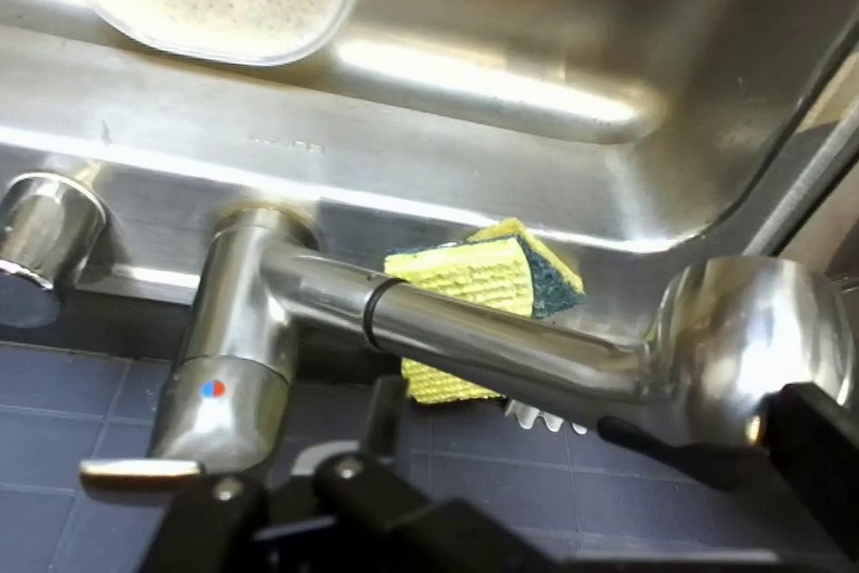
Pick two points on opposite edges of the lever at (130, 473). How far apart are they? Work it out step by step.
Real span ≈ 3.0 cm
Opposite edges: (79, 473), (203, 473)
Apparent span = 203 - 79 = 124 px
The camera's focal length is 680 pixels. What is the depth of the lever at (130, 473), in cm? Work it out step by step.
Depth = focal length × real span / apparent span = 680 × 3.0 / 124 = 16.5 cm
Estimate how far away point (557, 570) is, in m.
0.084
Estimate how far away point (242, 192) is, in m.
0.342
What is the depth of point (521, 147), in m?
0.414
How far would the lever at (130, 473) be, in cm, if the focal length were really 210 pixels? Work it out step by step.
Depth = focal length × real span / apparent span = 210 × 3.0 / 124 = 5.1 cm
